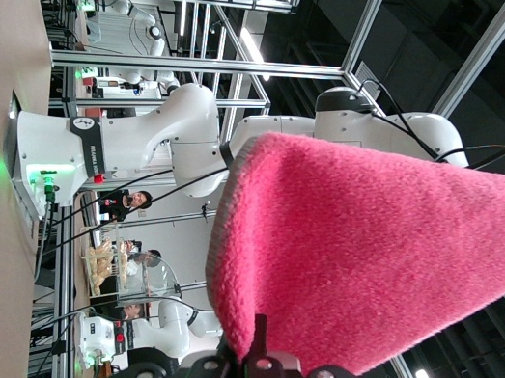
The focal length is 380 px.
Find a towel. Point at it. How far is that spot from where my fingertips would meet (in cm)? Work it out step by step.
Where the fingertips would meet: pixel (246, 334), depth ≈ 16.4 cm
Towel: pixel (374, 257), depth ≈ 15.6 cm
Ahead = object depth - fingertip depth = 15.6 - 16.4 = -0.8 cm
Right of the fingertips ≈ 5.4 cm
Down from the fingertips ≈ -3.5 cm
Straight-line distance = √(ahead² + right² + down²) = √((-0.8)² + 5.4² + (-3.5)²) = 6.5 cm
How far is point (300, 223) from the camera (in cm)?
15.3
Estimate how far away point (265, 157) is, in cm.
14.5
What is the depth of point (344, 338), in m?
0.154
